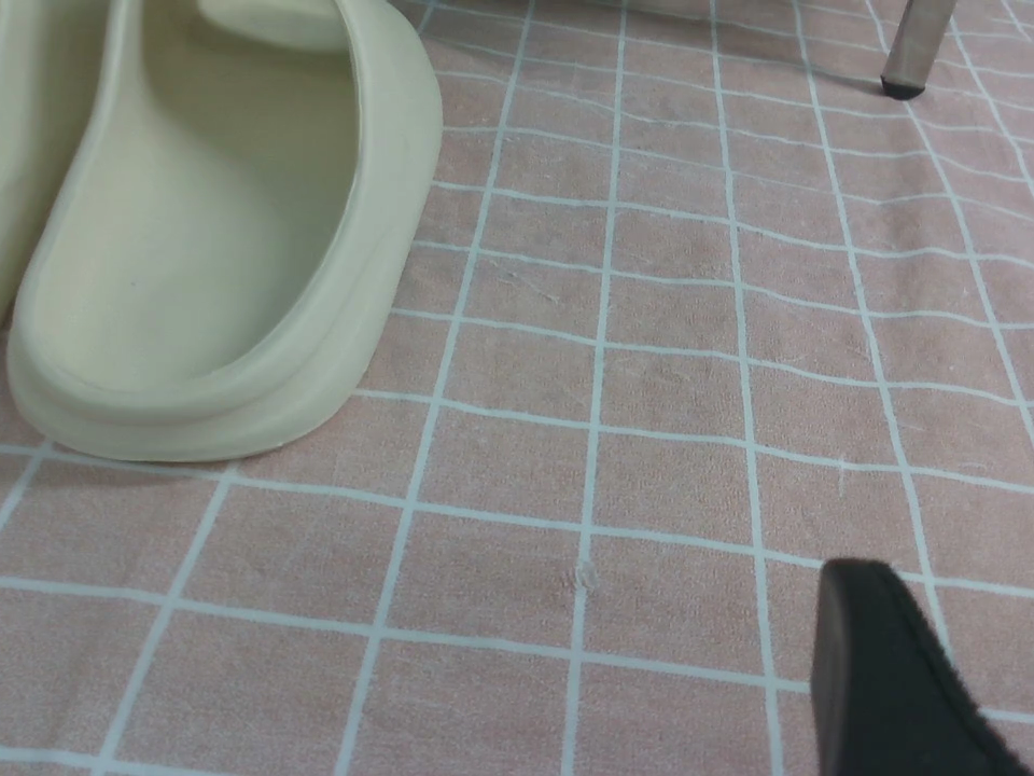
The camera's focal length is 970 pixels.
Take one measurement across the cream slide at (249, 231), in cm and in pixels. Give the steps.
Physical size ≈ 10.2 cm
Edge pixels: (68, 173), (399, 280)
Size in the image = √((399 − 68)² + (280 − 173)²) = 348 px
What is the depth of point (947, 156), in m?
0.422
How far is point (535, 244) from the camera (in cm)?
35.7
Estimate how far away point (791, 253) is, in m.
0.362
